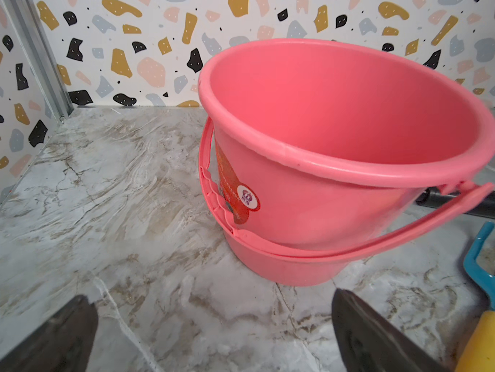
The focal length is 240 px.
Prompt: L/R offset to the pink bucket @ (345,128) from the tips (centimeters)? A rough figure will do.
Response: 15cm right

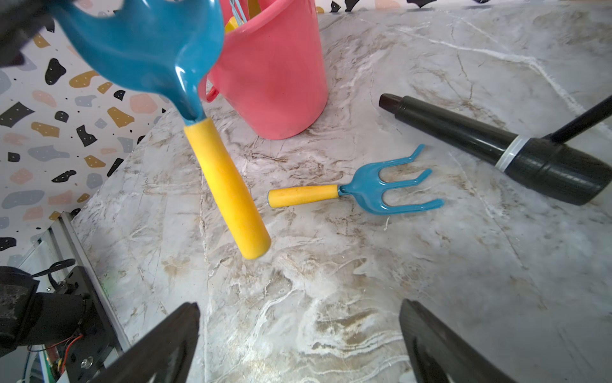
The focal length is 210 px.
Prompt: L/R offset to the blue fork @ (366,188) from the tips (centimeters)? A rough figure will do.
Response: 8cm right

